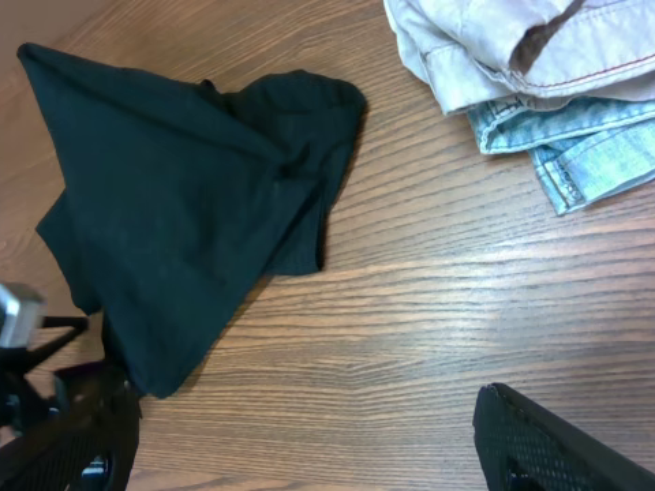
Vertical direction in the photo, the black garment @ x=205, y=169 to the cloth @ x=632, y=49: up.
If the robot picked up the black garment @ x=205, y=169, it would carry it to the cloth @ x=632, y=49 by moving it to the right in the frame.
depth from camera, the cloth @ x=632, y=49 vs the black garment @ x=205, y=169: closer
